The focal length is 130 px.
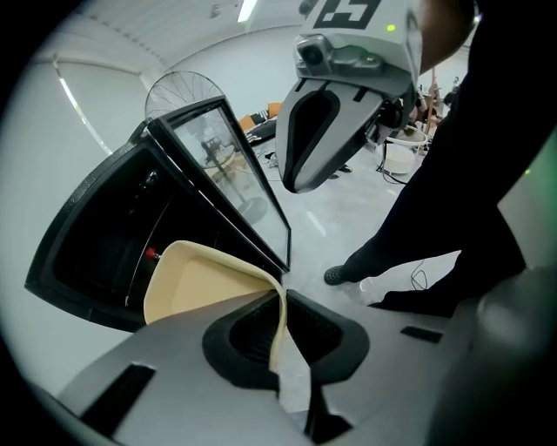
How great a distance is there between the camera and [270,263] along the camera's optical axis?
84.0cm

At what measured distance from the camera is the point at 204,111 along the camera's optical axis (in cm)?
33.8

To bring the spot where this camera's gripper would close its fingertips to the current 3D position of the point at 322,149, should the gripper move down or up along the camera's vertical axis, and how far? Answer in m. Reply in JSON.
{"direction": "up", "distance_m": 0.108}

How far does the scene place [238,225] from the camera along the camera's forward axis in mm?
509

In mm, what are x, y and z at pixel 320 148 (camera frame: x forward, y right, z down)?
(86, 30, -55)

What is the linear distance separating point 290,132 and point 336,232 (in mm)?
1084

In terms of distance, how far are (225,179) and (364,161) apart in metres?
1.761

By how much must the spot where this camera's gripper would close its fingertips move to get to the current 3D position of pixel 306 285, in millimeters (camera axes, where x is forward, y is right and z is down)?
(795, 186, 398)

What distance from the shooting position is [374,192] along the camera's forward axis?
1.160 metres

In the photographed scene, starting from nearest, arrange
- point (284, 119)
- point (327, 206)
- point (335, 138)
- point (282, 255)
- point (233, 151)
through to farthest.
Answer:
point (335, 138) < point (284, 119) < point (233, 151) < point (282, 255) < point (327, 206)

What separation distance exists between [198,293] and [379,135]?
286 mm

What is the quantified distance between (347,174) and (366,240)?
87.3 cm

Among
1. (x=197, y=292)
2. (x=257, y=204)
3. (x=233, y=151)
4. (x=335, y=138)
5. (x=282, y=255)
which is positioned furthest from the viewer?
(x=282, y=255)

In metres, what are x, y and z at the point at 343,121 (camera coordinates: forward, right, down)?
(0.074, 0.045, -0.073)

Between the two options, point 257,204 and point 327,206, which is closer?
point 257,204

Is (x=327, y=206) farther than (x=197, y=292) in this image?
Yes

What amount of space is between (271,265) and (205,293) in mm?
750

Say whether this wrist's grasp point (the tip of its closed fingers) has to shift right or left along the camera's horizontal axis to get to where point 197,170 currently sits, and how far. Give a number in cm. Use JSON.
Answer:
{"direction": "left", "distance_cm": 23.3}

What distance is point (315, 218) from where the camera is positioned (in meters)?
1.215

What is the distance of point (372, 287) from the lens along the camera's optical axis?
0.749m

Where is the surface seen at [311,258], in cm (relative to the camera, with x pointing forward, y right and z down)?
(101.3, 24.5, 27.4)

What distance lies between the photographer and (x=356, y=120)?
69mm

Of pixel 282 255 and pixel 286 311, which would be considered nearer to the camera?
pixel 286 311

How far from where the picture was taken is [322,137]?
0.277ft

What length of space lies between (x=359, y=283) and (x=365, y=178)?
3.751 ft

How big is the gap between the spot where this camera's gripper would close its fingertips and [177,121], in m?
0.448

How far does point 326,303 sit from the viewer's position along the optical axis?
2.604 feet
